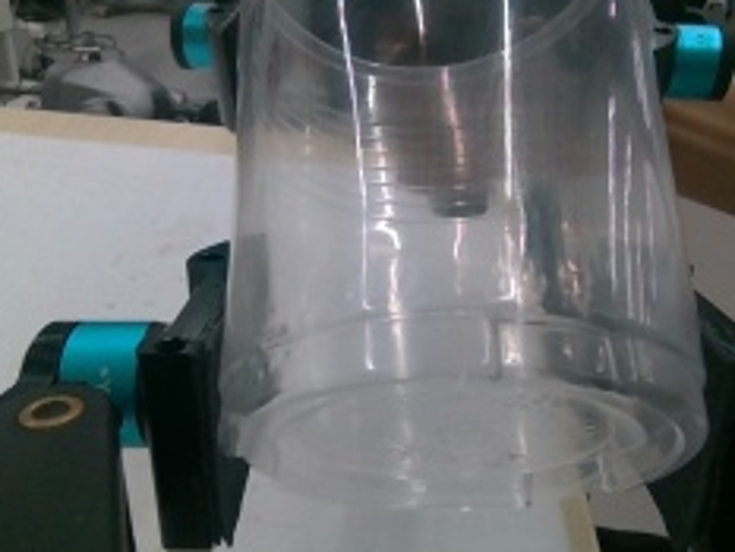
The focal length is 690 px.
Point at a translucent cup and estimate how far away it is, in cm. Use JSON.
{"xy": [465, 367], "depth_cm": 7.2}
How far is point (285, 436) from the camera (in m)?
0.08
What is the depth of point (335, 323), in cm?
7.7
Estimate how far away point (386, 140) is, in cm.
8.1
